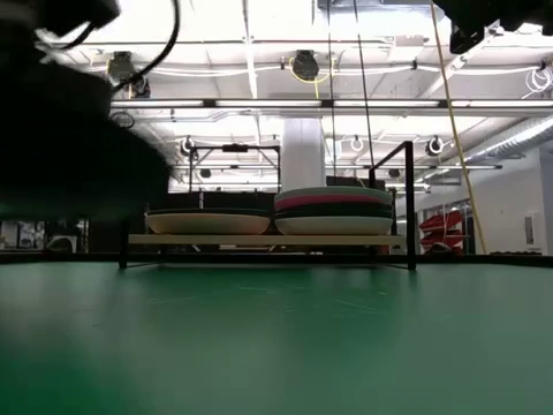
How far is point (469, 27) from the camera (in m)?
0.383
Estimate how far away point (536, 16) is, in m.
0.354
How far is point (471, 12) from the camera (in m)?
0.373
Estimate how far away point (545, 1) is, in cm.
33.2
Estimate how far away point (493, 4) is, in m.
0.377
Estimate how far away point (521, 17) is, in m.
0.357
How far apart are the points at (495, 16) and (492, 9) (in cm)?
1.6
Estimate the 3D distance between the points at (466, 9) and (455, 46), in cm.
6.0
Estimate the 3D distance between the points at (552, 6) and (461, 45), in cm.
8.7
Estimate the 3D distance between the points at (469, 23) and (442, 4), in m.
0.036
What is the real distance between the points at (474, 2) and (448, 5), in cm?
2.9
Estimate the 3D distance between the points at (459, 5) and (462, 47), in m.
0.065
